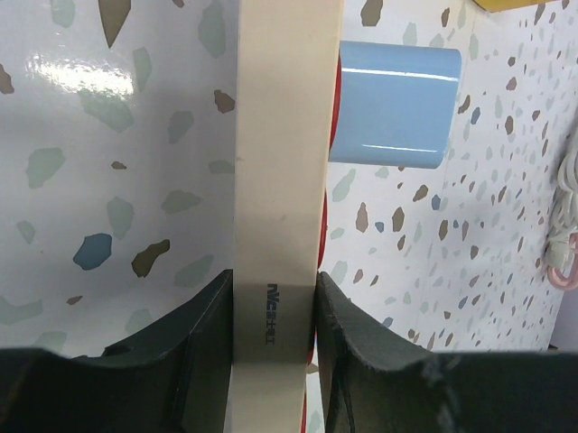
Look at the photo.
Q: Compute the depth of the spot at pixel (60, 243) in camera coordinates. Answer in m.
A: Approx. 0.13 meters
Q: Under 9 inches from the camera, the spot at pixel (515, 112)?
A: No
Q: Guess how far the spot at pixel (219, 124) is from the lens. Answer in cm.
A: Approx. 16 centimeters
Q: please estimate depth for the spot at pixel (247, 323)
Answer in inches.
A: Approx. 5 inches
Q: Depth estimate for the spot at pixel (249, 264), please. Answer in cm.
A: Approx. 11 centimeters
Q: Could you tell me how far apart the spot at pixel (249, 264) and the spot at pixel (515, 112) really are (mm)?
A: Approx. 341 millimeters
